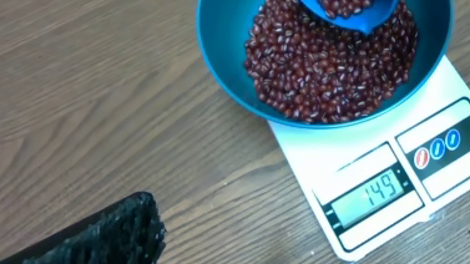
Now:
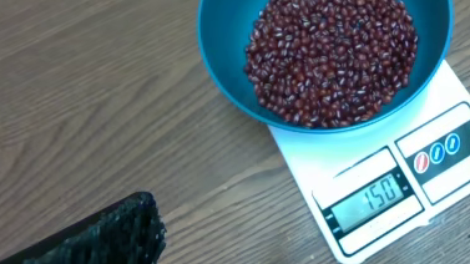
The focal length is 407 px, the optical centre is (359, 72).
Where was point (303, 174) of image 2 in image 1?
[303, 170]
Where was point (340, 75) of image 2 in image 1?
[341, 70]
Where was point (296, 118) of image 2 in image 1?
[296, 114]
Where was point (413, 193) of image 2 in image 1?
[413, 189]
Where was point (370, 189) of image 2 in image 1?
[371, 185]
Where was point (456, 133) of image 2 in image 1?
[457, 129]
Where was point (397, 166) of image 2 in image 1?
[397, 161]
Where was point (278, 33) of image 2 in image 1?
[278, 28]
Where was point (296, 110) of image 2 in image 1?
[296, 105]
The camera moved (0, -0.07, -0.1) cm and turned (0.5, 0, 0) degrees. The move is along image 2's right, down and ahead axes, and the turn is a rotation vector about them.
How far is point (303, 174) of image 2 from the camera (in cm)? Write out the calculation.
Same point in image 1: (303, 170)
Lens distortion: small
Corrected for the turn = (303, 170) rotated by (-0.5, 0, 0) degrees = (303, 174)
Parallax in x = 303 − 303 = 0 px, too small to triangulate
Depth ≈ 30.7 cm
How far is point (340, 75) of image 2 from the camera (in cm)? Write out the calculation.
Same point in image 1: (341, 70)
Lens distortion: small
Corrected for the turn = (341, 70) rotated by (-0.5, 0, 0) degrees = (341, 74)
Parallax in x = 341 − 340 = 1 px, too small to triangulate
Depth ≈ 30.2 cm
